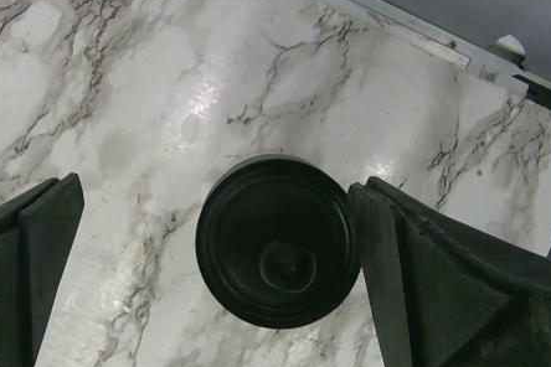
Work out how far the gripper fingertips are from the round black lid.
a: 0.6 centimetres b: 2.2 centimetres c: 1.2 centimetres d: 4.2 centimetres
d
